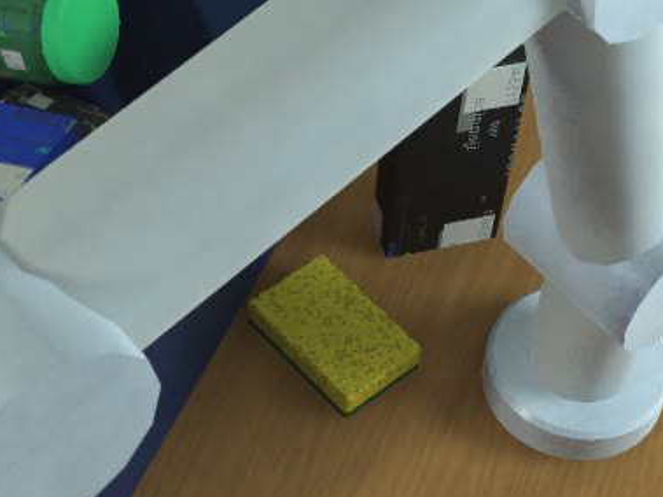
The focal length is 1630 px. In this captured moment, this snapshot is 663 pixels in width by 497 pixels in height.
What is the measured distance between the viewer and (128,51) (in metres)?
1.168

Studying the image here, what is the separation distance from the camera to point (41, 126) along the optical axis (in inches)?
39.16

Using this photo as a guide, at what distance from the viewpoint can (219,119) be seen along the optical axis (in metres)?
0.596

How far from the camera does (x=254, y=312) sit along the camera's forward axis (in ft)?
3.752

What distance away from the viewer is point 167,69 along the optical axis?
116.5 centimetres

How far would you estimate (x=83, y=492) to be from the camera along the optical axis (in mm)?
603

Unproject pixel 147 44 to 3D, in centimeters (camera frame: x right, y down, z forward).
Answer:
(-12.9, -14.3, 115.4)

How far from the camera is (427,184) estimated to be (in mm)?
1146

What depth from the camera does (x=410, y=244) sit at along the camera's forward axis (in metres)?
1.197

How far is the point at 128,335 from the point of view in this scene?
58.9 cm
